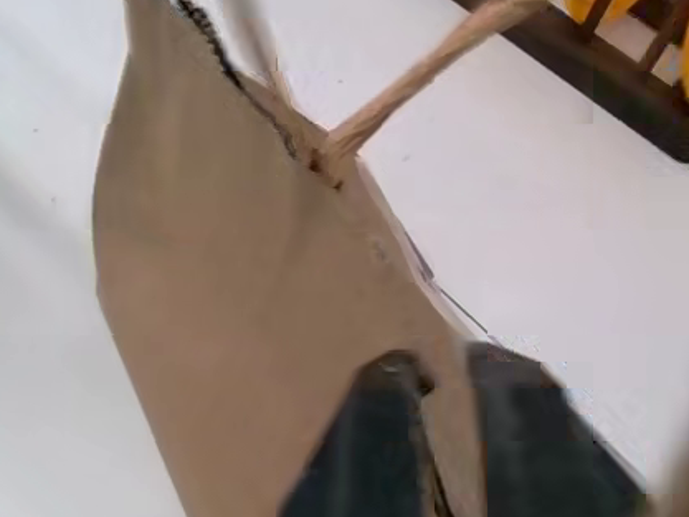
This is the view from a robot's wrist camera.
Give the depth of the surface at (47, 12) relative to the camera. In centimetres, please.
32.9 centimetres
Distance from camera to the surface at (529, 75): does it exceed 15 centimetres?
yes
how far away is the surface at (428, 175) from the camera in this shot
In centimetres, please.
30.9 centimetres
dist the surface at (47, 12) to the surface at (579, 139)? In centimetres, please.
27.3 centimetres
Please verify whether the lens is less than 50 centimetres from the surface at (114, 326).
yes
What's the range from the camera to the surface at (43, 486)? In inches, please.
8.0 inches
